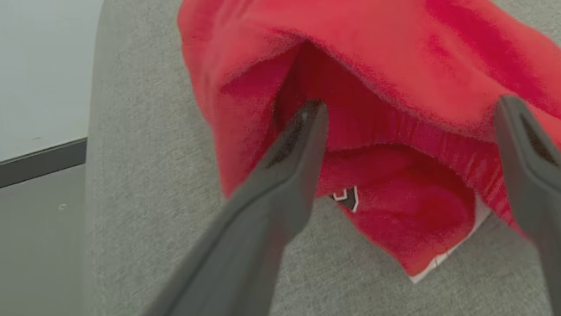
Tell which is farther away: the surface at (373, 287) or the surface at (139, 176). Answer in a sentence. The surface at (139, 176) is more distant.
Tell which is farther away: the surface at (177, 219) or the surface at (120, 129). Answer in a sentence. The surface at (120, 129) is more distant.
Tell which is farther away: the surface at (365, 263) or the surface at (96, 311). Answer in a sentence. The surface at (96, 311) is more distant.
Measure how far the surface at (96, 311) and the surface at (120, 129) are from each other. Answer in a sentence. They're about 7.8 centimeters apart.
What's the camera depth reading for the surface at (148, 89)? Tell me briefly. Close to 22.4 centimeters.
